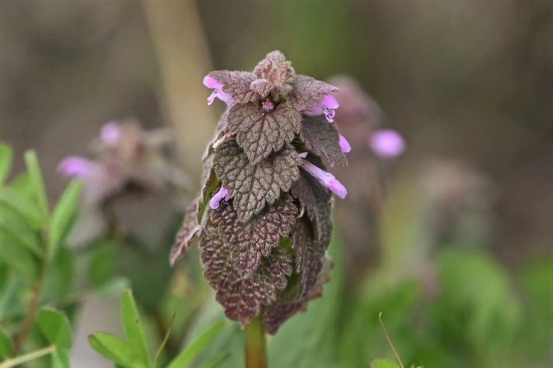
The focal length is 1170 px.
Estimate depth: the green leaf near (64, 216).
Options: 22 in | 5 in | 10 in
10 in
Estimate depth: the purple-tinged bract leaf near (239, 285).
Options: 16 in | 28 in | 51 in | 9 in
9 in
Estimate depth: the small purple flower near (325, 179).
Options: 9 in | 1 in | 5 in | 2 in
9 in
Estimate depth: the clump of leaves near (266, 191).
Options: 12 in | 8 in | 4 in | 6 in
8 in
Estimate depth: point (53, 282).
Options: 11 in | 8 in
11 in
